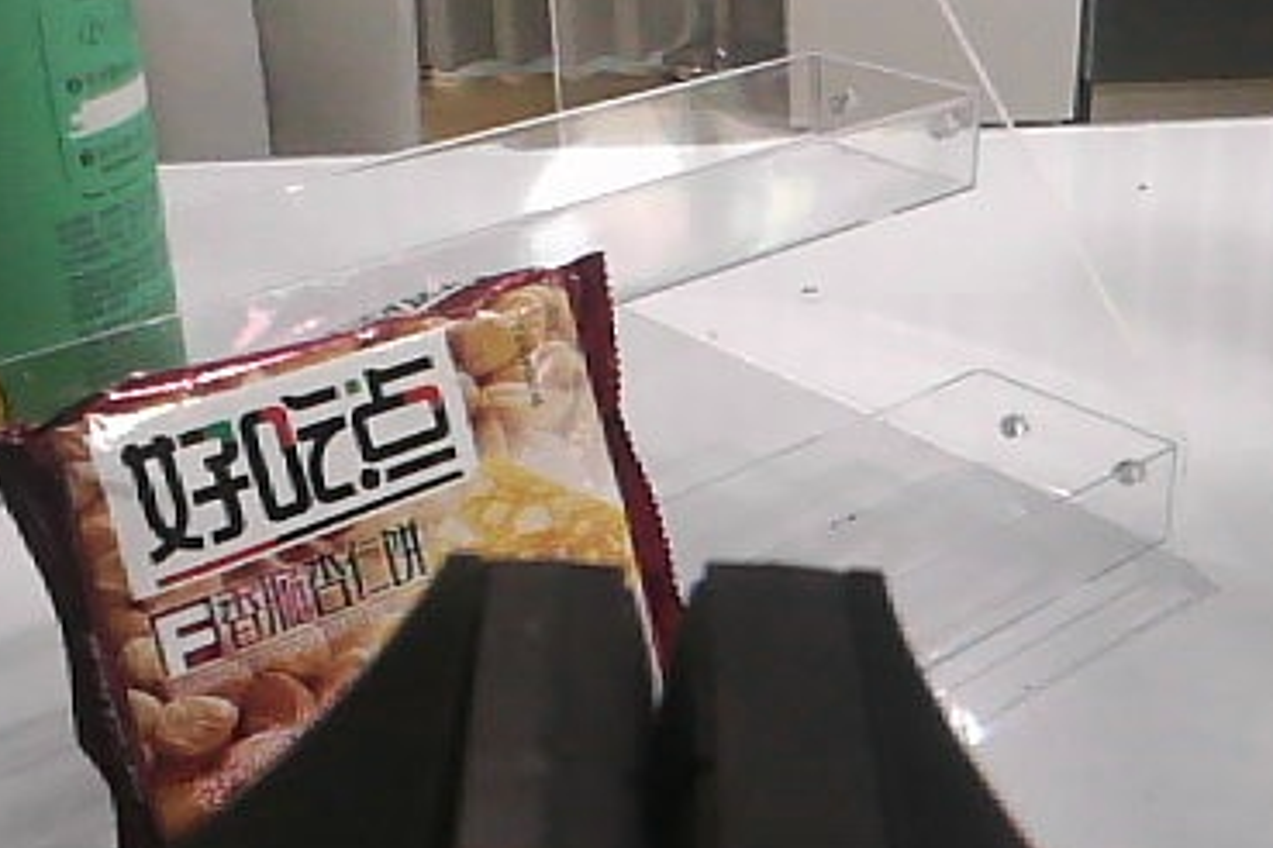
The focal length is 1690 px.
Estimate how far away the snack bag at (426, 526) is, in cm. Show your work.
Real size ≈ 13.4 cm
Edge pixels: (66, 645), (636, 457)
Apparent size = √((636 − 66)² + (645 − 457)²) = 600 px
Distance from the camera = focal length × real size ÷ apparent size = 1690 × 13.4 ÷ 600 = 37.7 cm
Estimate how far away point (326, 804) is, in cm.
8.5
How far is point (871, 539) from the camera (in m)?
0.524
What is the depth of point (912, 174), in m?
0.520
